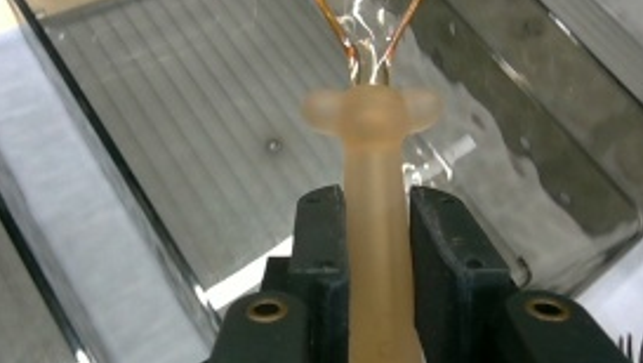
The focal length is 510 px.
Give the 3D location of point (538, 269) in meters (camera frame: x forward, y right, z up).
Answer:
(0.255, 0.110, -0.045)

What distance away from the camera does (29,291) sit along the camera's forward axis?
0.678 ft

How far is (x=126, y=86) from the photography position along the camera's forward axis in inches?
10.17

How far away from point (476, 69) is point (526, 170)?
0.263 ft

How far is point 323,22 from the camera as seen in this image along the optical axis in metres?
0.30

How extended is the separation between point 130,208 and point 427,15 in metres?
0.16

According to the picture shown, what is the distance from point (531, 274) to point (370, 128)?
197 millimetres

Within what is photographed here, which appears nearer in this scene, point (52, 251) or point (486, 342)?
point (486, 342)

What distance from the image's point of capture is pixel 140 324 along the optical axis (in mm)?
209

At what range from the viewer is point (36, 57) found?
25.7cm

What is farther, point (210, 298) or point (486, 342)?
point (210, 298)

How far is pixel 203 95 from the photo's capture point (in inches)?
10.40

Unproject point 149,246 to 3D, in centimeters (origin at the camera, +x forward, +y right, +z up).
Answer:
(22.4, -7.5, -2.8)

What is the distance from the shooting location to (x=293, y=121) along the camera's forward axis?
0.876 ft

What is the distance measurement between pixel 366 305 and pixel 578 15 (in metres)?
0.34

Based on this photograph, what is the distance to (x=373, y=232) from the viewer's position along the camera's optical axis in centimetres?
8.6

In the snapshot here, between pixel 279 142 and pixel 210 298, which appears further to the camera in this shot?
pixel 279 142
